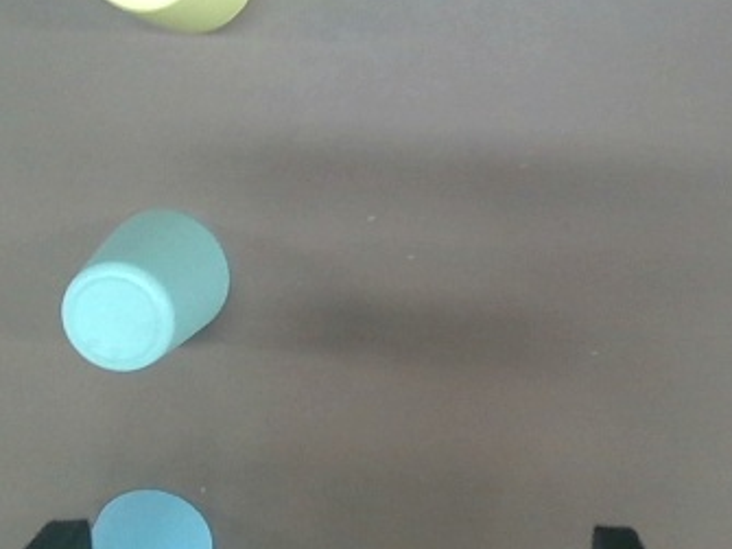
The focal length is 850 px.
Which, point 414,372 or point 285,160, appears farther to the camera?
point 414,372

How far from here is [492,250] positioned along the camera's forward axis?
19.06 inches

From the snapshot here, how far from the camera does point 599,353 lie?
1.631ft

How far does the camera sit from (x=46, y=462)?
1.770 ft

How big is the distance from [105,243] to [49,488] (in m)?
0.186

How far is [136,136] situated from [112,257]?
0.088m

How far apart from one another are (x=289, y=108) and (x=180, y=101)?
0.061 m

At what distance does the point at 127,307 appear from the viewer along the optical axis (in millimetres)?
415

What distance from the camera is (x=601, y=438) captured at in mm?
512

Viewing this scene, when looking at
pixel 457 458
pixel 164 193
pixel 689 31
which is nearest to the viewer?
pixel 689 31

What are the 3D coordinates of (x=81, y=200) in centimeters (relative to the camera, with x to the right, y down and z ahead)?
(-16.2, -4.3, 49.1)

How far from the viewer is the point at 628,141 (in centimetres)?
46.2

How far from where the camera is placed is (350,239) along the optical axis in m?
0.487

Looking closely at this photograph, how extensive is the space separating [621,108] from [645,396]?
173mm

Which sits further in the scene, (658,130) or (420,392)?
(420,392)

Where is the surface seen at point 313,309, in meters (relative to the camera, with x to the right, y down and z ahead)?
(-0.030, 0.020, 0.501)

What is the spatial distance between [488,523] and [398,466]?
0.224ft

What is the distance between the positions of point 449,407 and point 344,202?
0.459 feet

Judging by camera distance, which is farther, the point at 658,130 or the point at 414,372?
the point at 414,372

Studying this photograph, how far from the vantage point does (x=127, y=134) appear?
0.479m

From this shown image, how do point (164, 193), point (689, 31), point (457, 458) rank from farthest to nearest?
point (457, 458) → point (164, 193) → point (689, 31)

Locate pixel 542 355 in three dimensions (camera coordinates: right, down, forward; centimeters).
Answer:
(10.5, 4.8, 50.0)

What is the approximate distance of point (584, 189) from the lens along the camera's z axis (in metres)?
0.471
